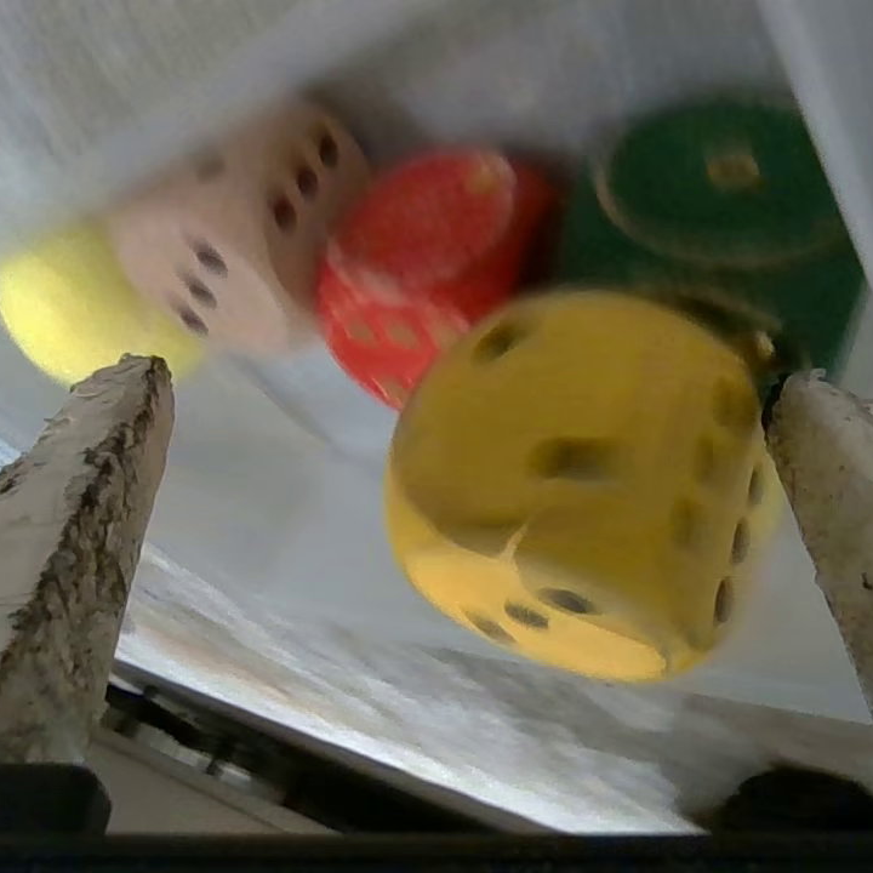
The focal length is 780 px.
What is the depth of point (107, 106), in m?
0.237
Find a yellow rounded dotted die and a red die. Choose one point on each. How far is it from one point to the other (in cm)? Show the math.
Yellow rounded dotted die: pixel (76, 317), depth ≈ 21.9 cm
Red die: pixel (432, 240), depth ≈ 16.1 cm
Gap in the image plane ≈ 9.8 cm
Depth gap = 21.9 − 16.1 = 5.8 cm
Straight-line distance = √(gap in the image plane² + depth gap²) = √(9.8² + 5.8²) = 11.4 cm
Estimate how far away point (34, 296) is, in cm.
21.7
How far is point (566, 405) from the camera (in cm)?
12.7
